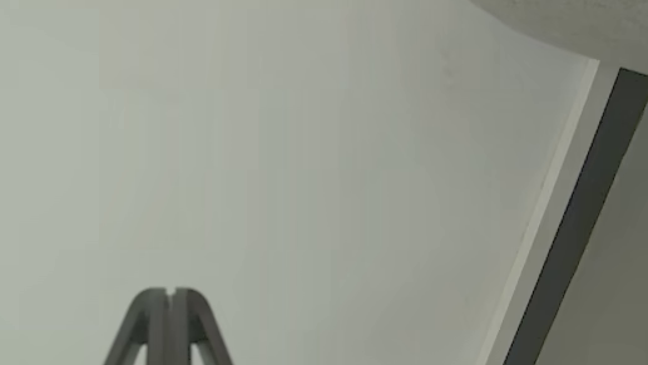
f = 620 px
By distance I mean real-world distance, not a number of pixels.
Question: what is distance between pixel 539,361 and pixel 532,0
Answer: The distance is about 21.1 inches.

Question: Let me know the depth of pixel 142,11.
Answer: Somewhere near 20.1 inches.

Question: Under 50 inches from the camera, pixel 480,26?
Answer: Yes.

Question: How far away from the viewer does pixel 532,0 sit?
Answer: 13.1 inches from the camera.

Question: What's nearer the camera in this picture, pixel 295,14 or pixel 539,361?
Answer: Looks like pixel 295,14.

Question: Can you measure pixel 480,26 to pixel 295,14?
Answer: About 6.6 inches, straight-line.

